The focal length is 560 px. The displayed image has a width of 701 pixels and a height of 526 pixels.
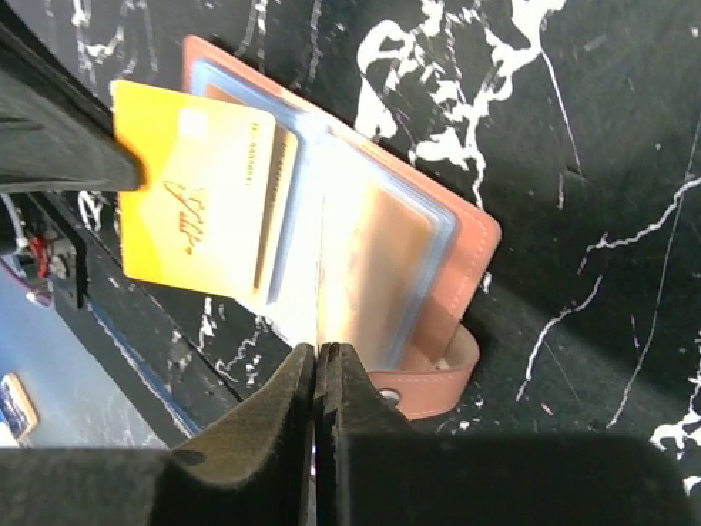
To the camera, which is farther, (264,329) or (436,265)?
(264,329)

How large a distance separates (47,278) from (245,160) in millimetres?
349

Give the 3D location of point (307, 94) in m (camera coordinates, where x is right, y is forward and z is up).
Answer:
(-0.016, 0.210, 0.062)

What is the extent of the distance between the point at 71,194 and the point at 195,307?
0.486 ft

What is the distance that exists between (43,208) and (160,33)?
227 mm

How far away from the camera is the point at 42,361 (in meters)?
0.588

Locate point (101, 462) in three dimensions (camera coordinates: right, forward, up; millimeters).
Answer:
(-16, 35, -13)

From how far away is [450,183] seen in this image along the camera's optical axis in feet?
0.588

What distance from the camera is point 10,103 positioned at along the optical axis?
7.08 inches

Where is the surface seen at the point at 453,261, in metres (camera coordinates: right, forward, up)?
(0.033, 0.179, 0.000)

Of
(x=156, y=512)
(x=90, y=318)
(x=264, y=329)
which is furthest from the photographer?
(x=90, y=318)

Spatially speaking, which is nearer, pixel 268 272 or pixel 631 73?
pixel 631 73

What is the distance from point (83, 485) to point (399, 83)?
0.546 ft

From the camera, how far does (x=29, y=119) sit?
0.602 feet

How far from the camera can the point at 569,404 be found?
0.568ft

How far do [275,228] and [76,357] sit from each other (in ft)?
1.208

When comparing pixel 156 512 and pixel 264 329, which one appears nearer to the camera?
pixel 156 512

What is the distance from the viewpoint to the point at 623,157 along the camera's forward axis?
14.3cm

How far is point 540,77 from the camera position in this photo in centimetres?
15.1

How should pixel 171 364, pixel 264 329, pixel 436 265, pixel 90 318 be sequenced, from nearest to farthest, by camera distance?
pixel 436 265, pixel 264 329, pixel 171 364, pixel 90 318

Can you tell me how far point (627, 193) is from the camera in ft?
0.473

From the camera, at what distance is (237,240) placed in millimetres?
218

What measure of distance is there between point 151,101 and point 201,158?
2.4 cm
